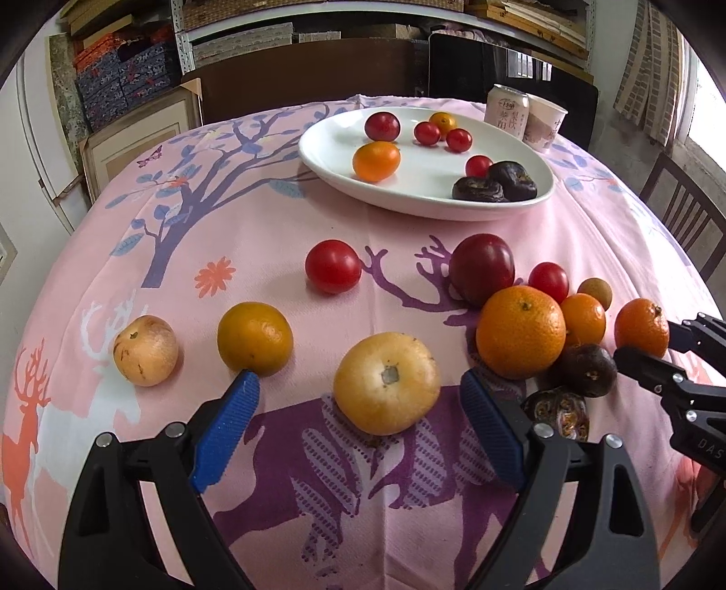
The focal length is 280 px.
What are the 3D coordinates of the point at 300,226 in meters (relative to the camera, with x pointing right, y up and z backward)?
(-0.043, 0.054, -0.199)

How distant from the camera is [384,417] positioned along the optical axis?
0.10 m

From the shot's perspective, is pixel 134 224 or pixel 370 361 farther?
pixel 134 224

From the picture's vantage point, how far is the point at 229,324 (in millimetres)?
113

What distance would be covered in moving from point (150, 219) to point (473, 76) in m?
1.13

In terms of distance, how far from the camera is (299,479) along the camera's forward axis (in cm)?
10.3

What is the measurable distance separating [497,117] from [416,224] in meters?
0.27

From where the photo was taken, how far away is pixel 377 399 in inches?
3.82

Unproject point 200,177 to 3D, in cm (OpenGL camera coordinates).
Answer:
(-18.6, 14.3, -26.8)

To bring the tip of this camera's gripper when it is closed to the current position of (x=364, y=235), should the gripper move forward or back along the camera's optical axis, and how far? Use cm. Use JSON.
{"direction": "forward", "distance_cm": 6.0}

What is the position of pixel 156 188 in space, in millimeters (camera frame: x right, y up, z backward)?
(-258, 142, -267)

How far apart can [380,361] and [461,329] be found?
64 mm

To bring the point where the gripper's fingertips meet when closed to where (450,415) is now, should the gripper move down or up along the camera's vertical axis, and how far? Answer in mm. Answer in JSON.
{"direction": "down", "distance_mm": 20}

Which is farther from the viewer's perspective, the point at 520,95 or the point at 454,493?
the point at 520,95

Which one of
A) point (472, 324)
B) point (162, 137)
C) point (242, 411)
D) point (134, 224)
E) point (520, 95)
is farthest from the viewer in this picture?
point (162, 137)

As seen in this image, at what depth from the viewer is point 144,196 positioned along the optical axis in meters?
0.26

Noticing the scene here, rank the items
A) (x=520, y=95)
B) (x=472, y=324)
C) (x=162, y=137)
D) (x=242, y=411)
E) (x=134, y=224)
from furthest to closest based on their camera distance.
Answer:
(x=162, y=137), (x=520, y=95), (x=134, y=224), (x=472, y=324), (x=242, y=411)

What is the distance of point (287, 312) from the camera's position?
154 mm

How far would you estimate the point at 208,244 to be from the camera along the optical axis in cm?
19.2

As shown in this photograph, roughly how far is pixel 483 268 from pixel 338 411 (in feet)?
0.33

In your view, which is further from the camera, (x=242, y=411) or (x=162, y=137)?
(x=162, y=137)

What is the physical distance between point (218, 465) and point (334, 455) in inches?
2.17

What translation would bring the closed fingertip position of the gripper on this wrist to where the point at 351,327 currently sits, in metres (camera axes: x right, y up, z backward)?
(-0.004, 0.020, -0.017)

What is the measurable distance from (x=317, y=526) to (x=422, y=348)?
3.56 inches

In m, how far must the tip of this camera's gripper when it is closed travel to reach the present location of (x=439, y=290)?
0.07

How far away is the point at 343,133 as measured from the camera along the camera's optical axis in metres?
0.28

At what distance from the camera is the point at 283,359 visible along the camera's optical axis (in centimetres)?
12.0
